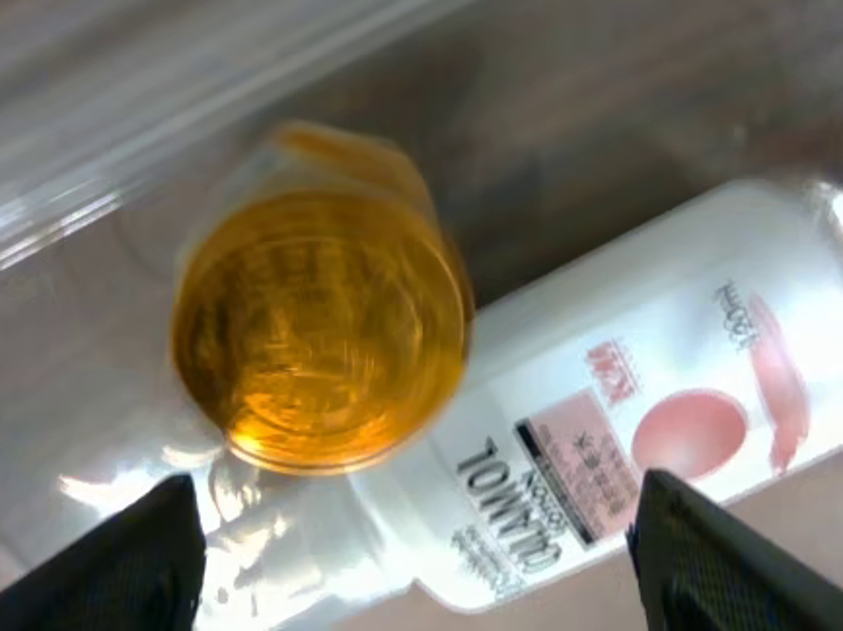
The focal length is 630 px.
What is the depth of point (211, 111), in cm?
12.8
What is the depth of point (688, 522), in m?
0.078
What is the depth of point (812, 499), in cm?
17.0
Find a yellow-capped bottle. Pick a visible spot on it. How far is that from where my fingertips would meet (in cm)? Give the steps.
Where the fingertips would meet: at (419, 506), depth ≈ 9.5 cm
Yellow-capped bottle: at (326, 306), depth ≈ 8.3 cm
Ahead = object depth − fingertip depth = 8.3 − 9.5 = -1.2 cm
Right of the fingertips ≈ -1.2 cm
Down from the fingertips ≈ -3.1 cm
Total distance = √(ahead² + right² + down²) = √((-1.2)² + (-1.2)² + (-3.1)²) = 3.5 cm
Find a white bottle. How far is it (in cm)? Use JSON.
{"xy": [676, 359], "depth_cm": 11.4}
